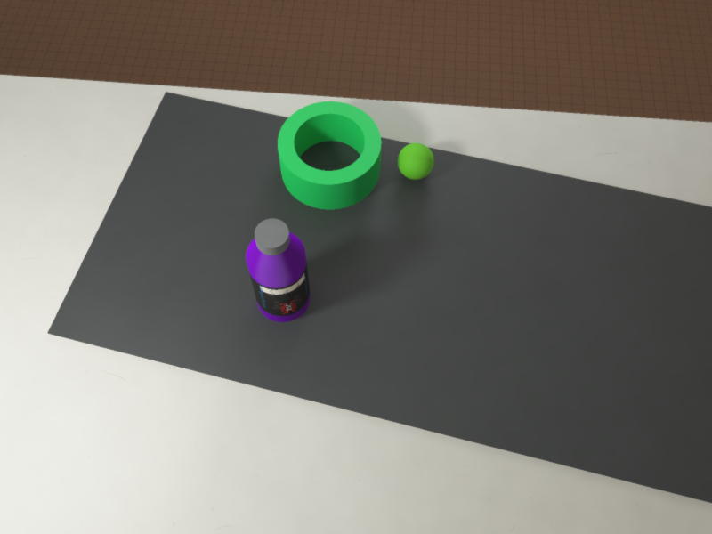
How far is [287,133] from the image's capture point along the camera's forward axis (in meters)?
0.811

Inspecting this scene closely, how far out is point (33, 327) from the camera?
2.487ft

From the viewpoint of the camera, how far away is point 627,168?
852 millimetres

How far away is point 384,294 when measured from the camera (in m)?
0.774

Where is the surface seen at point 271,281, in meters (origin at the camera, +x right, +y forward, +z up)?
(-0.076, 0.679, -0.013)

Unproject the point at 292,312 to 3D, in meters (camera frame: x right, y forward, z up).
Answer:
(-0.063, 0.744, -0.045)

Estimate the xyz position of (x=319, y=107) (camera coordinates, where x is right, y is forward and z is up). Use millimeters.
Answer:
(-40, 827, 175)

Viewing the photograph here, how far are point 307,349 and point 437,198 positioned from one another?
0.225 metres

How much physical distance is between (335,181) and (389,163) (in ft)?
0.314

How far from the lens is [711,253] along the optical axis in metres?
0.798

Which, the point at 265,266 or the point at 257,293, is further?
the point at 257,293

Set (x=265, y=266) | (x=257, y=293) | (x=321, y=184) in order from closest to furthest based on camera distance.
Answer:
(x=265, y=266) → (x=257, y=293) → (x=321, y=184)

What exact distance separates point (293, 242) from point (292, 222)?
0.139m

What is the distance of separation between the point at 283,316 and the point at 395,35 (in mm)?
1205

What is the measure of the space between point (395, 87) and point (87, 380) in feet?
3.791

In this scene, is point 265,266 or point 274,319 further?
point 274,319

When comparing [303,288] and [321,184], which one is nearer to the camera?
[303,288]

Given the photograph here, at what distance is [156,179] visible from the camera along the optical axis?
840mm

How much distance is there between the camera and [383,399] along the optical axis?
0.722m

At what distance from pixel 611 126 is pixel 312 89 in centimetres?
94.3

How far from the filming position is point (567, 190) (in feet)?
2.740

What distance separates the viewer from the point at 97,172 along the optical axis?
0.847 meters

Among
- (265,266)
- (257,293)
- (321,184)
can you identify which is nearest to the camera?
(265,266)
